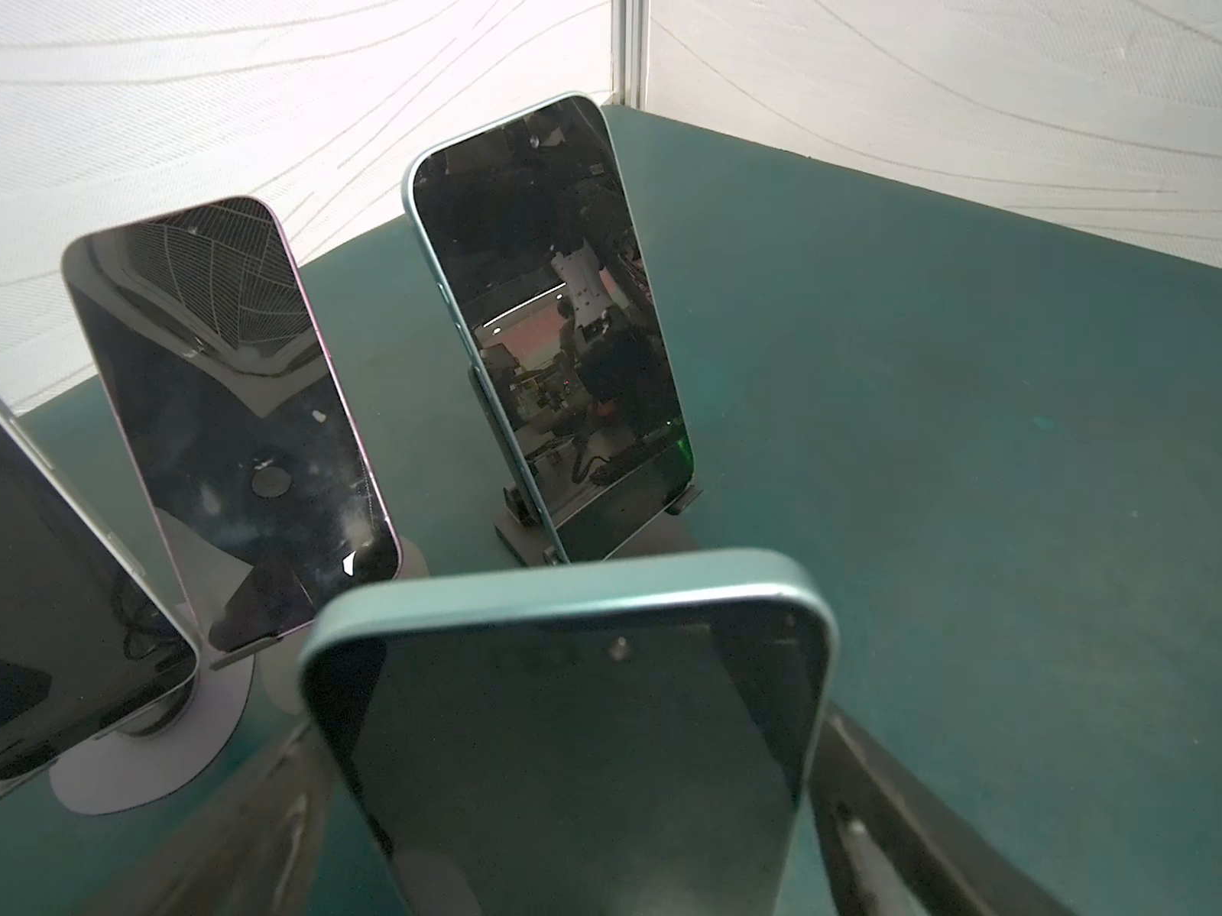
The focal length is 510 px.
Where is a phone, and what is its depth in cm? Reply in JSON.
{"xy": [517, 195], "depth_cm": 15.3}
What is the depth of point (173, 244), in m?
0.180
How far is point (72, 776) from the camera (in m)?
0.214
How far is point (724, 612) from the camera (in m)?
0.062
